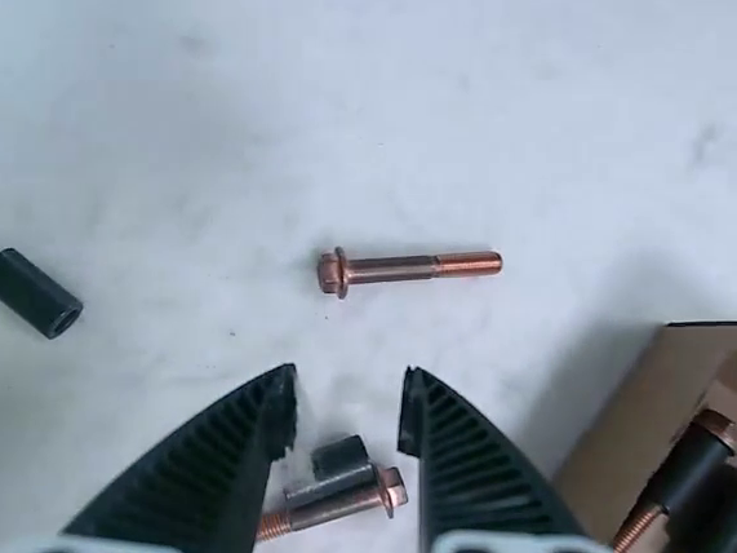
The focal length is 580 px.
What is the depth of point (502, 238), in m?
0.233
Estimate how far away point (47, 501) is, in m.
0.218
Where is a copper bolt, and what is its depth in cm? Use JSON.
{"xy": [332, 504], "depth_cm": 21.3}
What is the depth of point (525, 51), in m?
0.237
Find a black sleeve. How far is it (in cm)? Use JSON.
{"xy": [342, 461], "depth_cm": 21.1}
